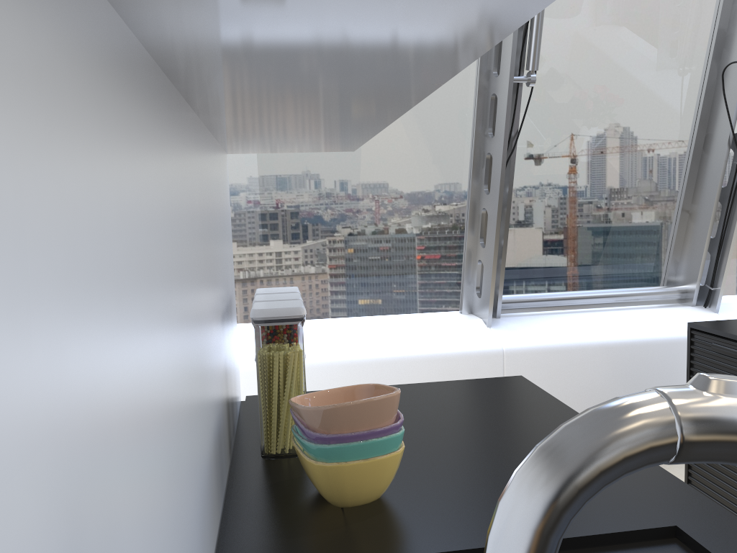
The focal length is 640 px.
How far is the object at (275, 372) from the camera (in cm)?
146.9
